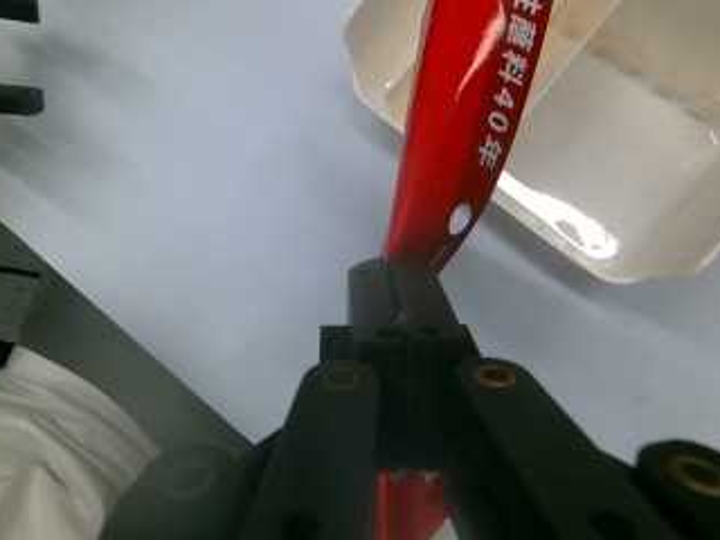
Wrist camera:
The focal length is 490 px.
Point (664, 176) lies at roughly 13.0 in from the camera.
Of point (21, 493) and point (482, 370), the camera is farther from point (21, 493).
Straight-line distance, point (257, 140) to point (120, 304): 7.4 in.
